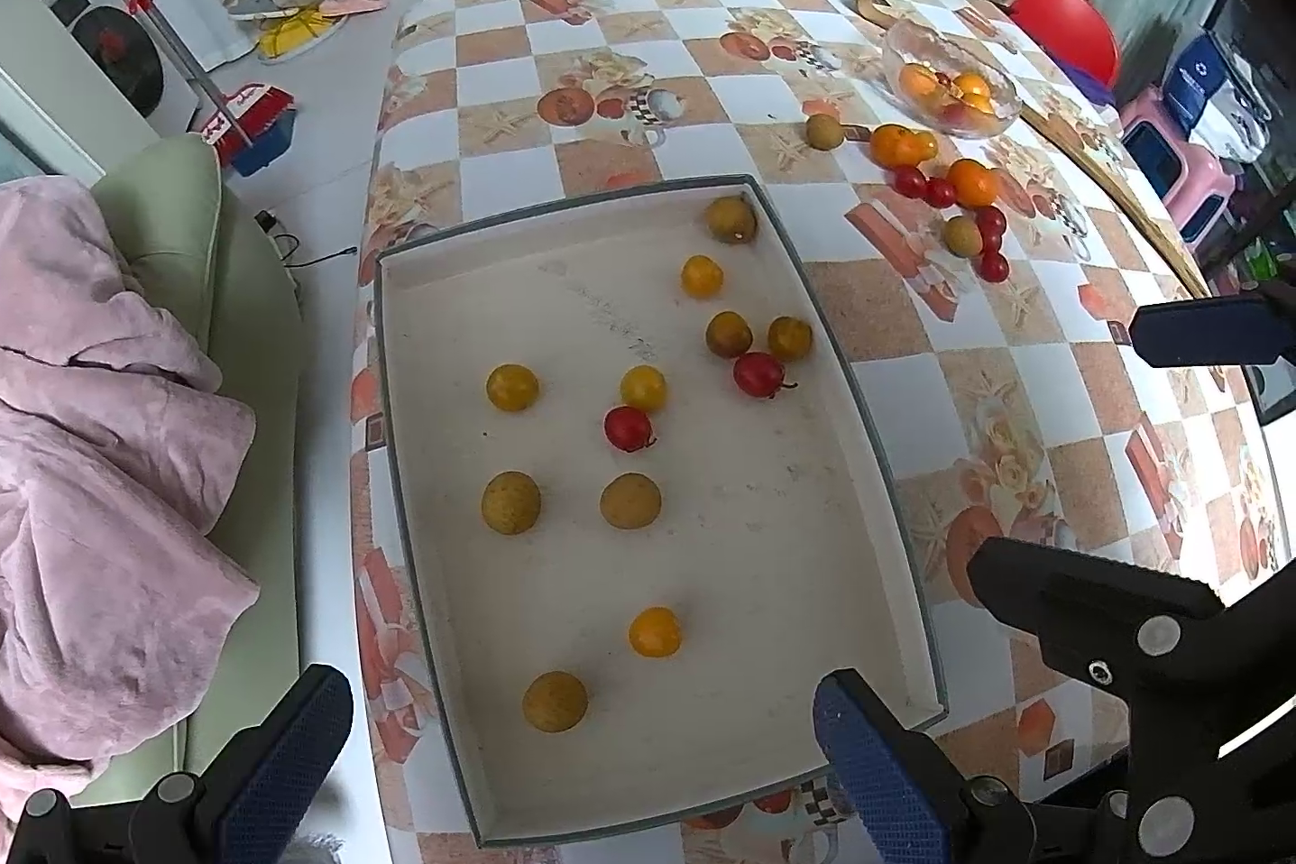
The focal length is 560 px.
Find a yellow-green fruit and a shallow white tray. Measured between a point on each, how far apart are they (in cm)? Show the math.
Yellow-green fruit: at (511, 498), depth: about 23.6 cm
Shallow white tray: at (777, 550), depth: about 24.4 cm
Offset across the image: about 12.2 cm
Depth offset = 24.4 - 23.6 = 0.8 cm
Total distance = sqrt(offset across the image^2 + depth offset^2) = sqrt(12.2^2 + 0.8^2) = 12.2 cm
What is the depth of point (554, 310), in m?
0.277
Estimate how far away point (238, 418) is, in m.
0.436
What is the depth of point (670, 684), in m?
0.235
